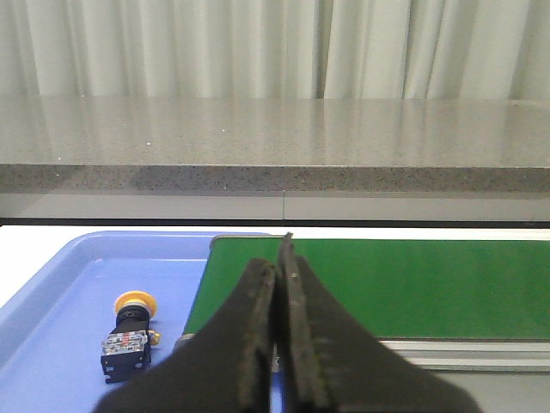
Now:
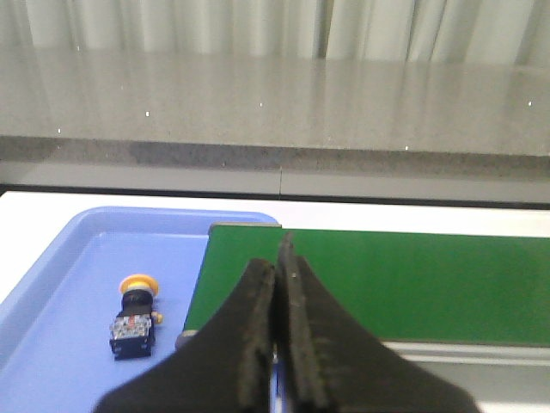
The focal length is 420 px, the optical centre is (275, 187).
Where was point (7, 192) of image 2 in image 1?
[5, 225]
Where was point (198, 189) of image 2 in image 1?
[199, 215]
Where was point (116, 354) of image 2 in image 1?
[108, 375]
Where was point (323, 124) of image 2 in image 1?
[324, 148]
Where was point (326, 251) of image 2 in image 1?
[333, 259]
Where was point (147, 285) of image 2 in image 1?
[144, 302]
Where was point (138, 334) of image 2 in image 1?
[133, 349]
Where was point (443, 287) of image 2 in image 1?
[462, 289]
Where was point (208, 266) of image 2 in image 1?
[209, 276]
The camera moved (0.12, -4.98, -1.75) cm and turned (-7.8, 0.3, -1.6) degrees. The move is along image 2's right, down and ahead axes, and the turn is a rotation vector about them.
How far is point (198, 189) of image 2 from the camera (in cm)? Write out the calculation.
In image 1: (199, 215)
Lens distortion: small
Without the rotation = (199, 215) rotated by (7.8, -0.3, 1.6) degrees = (197, 156)
Shift in y = 156 − 189 = -33 px
Pixels from centre = 156 − 187 = -31 px
Depth = (focal length × move down − pixels from centre × move ahead) / shift = (420 × (-4.98) − (-31) × (-1.75)) / (-33) = (-2091.6 − 54.25) / (-33) = -2145.85 / (-33) = 65.0 cm
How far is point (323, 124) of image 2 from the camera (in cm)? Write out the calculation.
In image 1: (324, 148)
Lens distortion: small
Without the rotation = (324, 148) rotated by (7.8, -0.3, 1.6) degrees = (325, 91)
Shift in y = 91 − 124 = -33 px
Pixels from centre = 91 − 187 = -96 px
Depth = (focal length × move down − pixels from centre × move ahead) / shift = (420 × (-4.98) − (-96) × (-1.75)) / (-33) = (-2091.6 − 168) / (-33) = -2259.6 / (-33) = 68.5 cm
